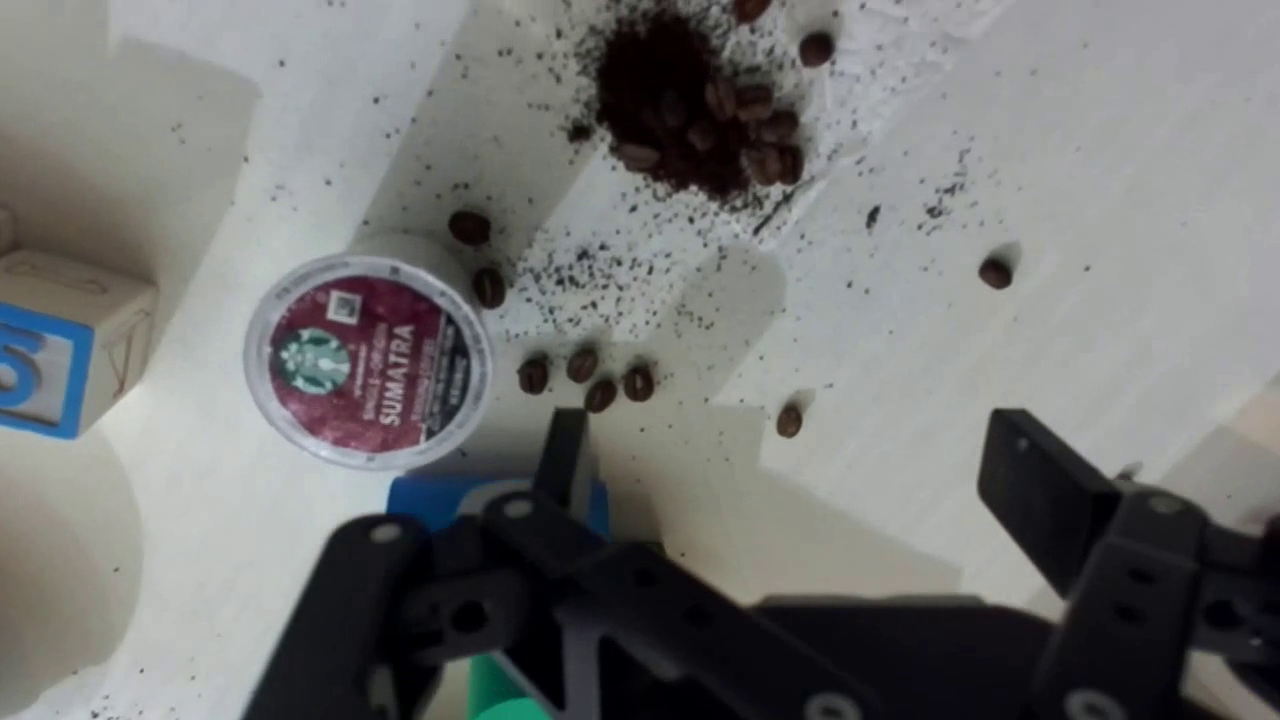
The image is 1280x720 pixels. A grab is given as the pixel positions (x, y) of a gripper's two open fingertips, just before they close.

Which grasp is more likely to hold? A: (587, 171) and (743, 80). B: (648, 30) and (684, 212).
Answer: B

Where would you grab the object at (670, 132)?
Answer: [[663, 63], [668, 189]]

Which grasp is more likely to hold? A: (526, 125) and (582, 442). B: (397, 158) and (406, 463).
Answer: B

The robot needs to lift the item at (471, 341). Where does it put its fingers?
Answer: [[240, 258], [529, 380]]

